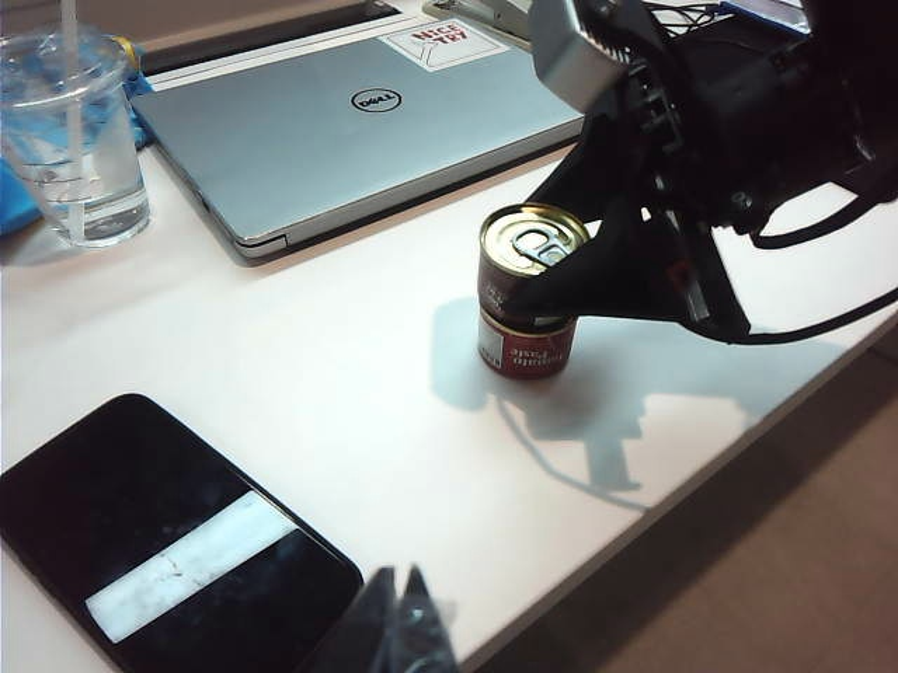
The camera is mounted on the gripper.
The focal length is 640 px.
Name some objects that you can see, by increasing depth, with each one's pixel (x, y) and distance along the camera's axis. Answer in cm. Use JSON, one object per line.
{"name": "black smartphone", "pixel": [162, 550], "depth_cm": 26.5}
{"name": "white drinking straw", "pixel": [72, 115], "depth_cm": 34.9}
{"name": "clear plastic cup", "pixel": [66, 131], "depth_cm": 35.4}
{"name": "silver Dell laptop", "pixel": [312, 147], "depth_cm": 46.5}

